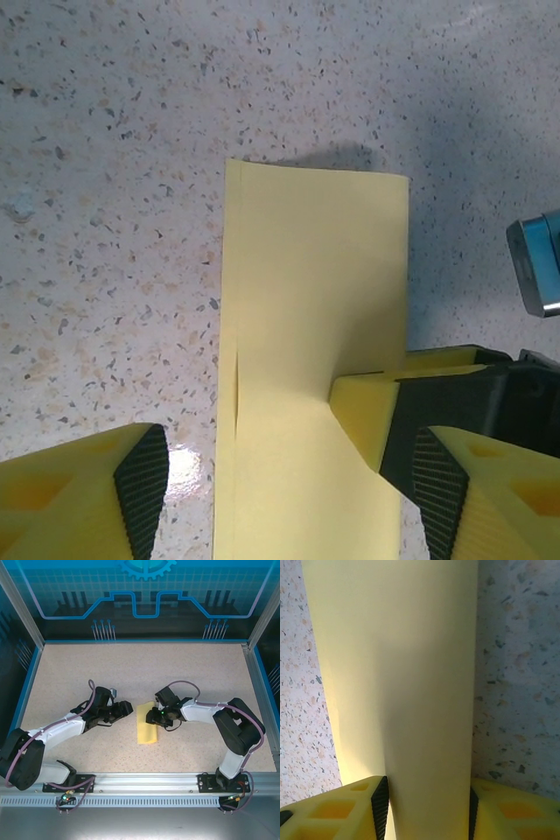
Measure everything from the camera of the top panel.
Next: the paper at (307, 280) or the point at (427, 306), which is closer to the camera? the paper at (307, 280)
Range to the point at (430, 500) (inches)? I'd estimate 3.5 inches.
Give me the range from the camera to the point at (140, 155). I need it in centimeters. Somewhere near 15.1 centimeters.
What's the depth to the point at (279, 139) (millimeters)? It's 189 millimeters away.
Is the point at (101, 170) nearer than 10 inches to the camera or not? yes
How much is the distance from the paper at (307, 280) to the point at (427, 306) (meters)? My estimate is 0.109 meters.
